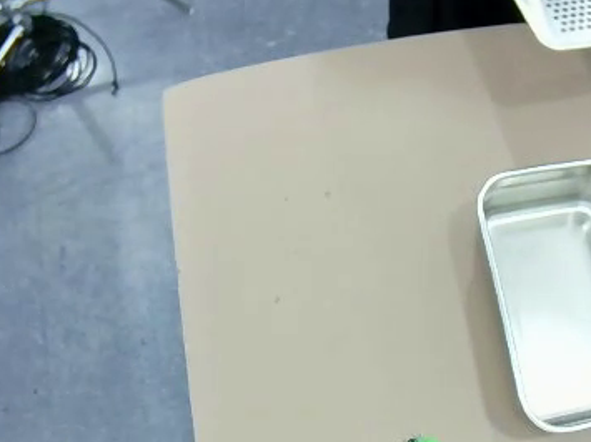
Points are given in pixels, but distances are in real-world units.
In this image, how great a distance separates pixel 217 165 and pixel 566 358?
1.057 ft

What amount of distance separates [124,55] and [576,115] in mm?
1541

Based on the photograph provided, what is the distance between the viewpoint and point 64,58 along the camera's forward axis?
69.94 inches

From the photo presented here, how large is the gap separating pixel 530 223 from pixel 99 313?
1237 mm

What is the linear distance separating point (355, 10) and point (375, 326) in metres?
1.446

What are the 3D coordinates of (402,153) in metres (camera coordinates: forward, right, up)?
(0.495, 0.088, 0.057)

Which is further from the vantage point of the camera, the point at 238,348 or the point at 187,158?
the point at 187,158

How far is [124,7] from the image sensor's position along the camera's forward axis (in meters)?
1.844

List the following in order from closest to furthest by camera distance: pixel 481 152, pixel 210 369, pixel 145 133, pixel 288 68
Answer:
1. pixel 210 369
2. pixel 481 152
3. pixel 288 68
4. pixel 145 133

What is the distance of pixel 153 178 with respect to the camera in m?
1.586

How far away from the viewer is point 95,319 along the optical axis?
1.458 metres

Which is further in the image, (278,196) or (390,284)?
(278,196)

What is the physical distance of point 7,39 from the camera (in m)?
1.749

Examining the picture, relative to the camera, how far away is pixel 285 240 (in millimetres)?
476

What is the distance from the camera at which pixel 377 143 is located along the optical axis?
50.1 cm

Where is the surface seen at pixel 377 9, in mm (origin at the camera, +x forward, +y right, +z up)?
(1693, 241, 625)

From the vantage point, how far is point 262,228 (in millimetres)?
483

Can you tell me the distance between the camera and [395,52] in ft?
1.761

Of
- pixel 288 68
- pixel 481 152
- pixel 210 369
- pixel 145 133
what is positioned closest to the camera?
pixel 210 369

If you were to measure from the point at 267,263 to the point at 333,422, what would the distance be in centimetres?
13.4

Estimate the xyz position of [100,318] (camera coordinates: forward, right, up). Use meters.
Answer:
(1.457, -0.493, -0.240)

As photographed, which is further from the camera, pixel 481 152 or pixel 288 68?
pixel 288 68

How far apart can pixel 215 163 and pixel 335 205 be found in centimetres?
11.0
